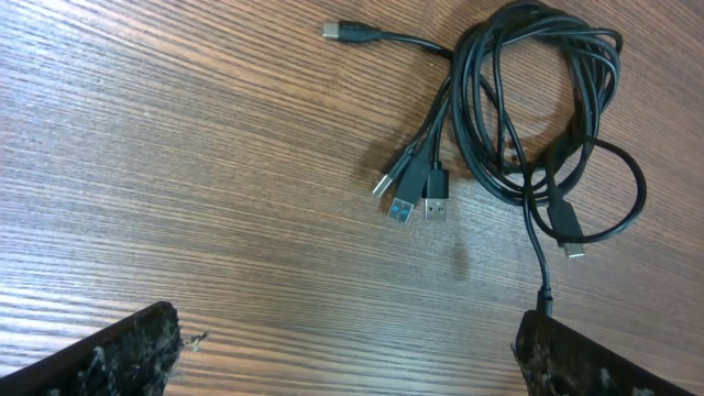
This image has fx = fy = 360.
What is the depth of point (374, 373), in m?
0.237
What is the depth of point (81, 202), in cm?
16.2
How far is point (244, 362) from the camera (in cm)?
20.6
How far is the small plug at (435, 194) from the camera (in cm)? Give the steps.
True span ~ 3.4 cm
Opposite edges: (435, 161), (435, 219)
Span in pixels = 219 - 161 = 58 px
Distance from the camera = focal length * true span / span in pixels = 360 * 3.4 / 58 = 21.1 cm
